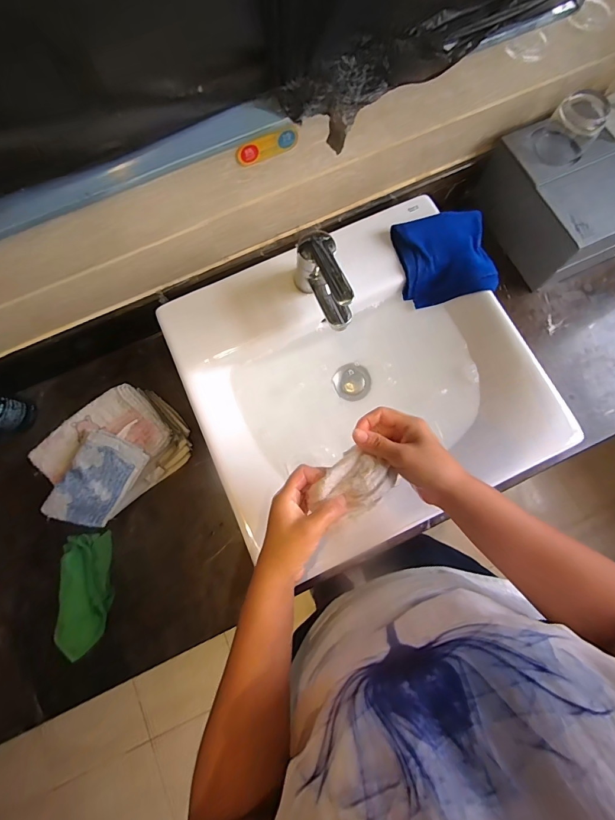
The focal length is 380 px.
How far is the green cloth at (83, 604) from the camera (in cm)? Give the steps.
Edges: (87, 532), (76, 661)
Physical size ≈ 19.3 cm
Size in the image = √((87 − 76)² + (661 − 532)²) = 129 px
Distance from the camera = focal length × physical size ÷ size in the image = 380 × 19.3 ÷ 129 = 56.9 cm
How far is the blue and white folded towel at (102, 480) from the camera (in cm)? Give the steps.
Edges: (121, 438), (69, 523)
Physical size ≈ 14.0 cm
Size in the image = √((121 − 69)² + (523 − 438)²) = 100 px
Distance from the camera = focal length × physical size ÷ size in the image = 380 × 14.0 ÷ 100 = 53.2 cm
